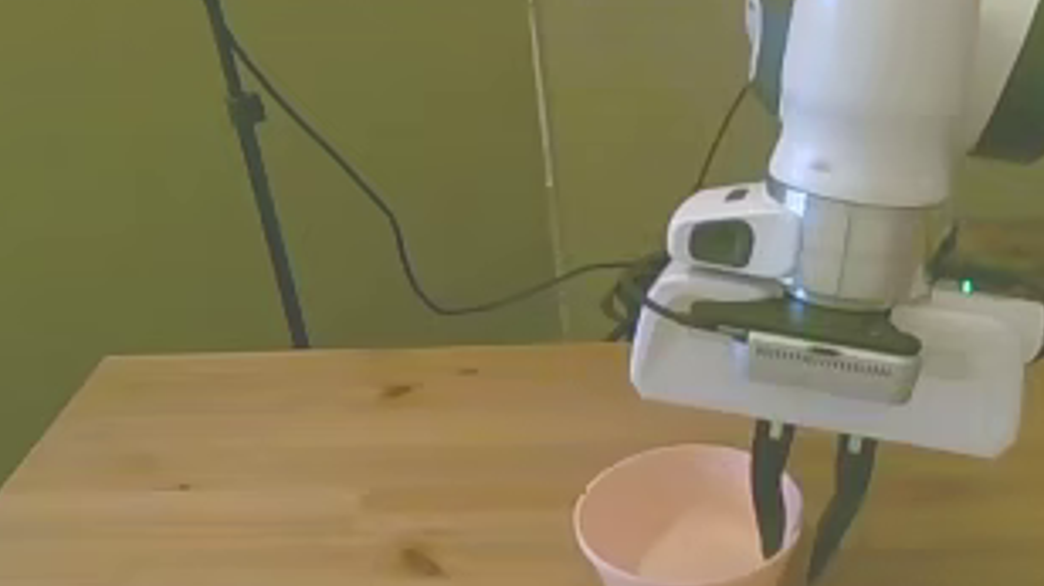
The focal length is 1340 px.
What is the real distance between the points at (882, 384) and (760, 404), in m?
0.062
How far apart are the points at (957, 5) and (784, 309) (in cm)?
16.3
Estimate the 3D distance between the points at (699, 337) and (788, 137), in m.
0.110
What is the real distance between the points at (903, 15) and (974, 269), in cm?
13.3
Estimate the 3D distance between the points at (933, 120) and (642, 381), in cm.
19.6
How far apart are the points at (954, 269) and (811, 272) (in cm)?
7.5
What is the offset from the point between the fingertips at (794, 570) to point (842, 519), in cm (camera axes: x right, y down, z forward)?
2.3, -3.0, -2.9
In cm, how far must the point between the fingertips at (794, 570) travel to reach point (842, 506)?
5.4
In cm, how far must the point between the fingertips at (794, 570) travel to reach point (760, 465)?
7.0
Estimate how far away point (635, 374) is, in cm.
68.5
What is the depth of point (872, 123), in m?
0.592
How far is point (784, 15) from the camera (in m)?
0.638
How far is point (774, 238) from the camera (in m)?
0.625
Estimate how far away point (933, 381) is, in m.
0.659
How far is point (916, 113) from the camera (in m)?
0.591
